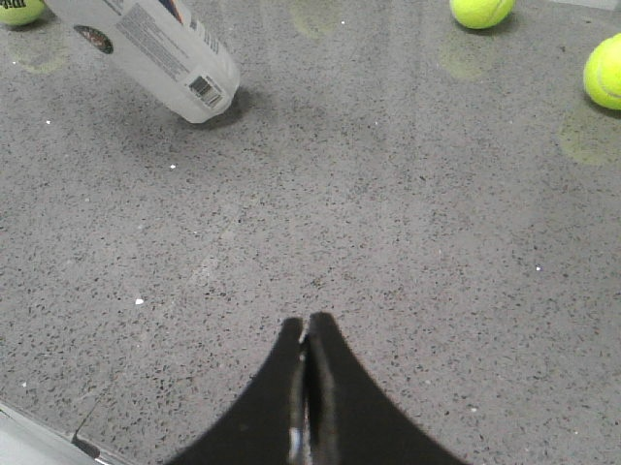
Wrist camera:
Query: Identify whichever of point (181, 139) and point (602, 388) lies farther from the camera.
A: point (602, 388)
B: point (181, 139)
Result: B
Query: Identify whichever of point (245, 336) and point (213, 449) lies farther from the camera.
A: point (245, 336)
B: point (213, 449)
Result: A
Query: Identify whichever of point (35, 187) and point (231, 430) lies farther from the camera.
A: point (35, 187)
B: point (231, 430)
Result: A
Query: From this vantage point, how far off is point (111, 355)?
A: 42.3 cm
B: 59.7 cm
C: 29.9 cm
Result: C
